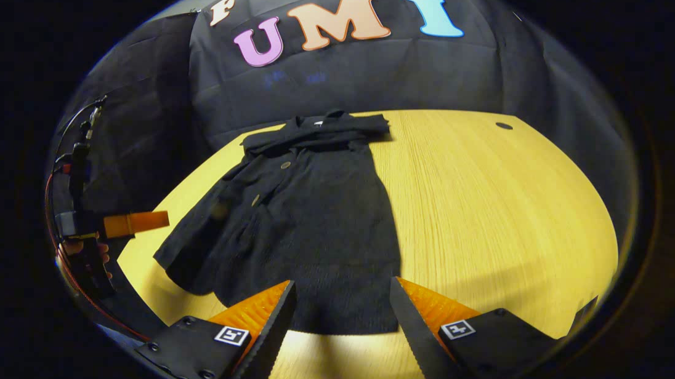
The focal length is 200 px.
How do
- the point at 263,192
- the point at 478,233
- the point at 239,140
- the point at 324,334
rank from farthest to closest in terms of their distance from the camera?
the point at 239,140 → the point at 263,192 → the point at 478,233 → the point at 324,334

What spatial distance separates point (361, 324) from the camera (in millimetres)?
126

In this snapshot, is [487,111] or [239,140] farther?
[239,140]

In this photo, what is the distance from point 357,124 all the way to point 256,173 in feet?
0.798

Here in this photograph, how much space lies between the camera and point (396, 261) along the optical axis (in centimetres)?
17.3

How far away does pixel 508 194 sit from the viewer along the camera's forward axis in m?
0.208

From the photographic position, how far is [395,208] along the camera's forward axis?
0.785 ft

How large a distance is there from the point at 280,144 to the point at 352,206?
259 millimetres

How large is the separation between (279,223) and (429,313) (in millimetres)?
210

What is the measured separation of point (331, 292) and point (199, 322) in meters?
0.121

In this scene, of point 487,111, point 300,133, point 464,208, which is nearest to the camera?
point 464,208

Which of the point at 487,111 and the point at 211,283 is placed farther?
the point at 487,111

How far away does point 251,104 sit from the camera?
0.864 meters

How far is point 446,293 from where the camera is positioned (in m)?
0.134

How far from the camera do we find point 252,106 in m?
0.869

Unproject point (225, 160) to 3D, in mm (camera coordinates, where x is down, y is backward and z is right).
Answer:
(-109, -550, -338)

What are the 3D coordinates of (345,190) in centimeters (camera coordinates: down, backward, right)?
(0.1, -28.5, 1.2)

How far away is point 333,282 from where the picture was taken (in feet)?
0.542

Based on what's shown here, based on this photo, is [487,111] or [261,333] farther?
[487,111]

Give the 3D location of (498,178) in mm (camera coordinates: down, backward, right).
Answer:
(-29, -239, 245)

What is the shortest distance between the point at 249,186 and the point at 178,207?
0.227m

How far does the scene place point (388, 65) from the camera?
0.598 m

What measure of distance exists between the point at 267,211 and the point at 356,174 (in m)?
0.147
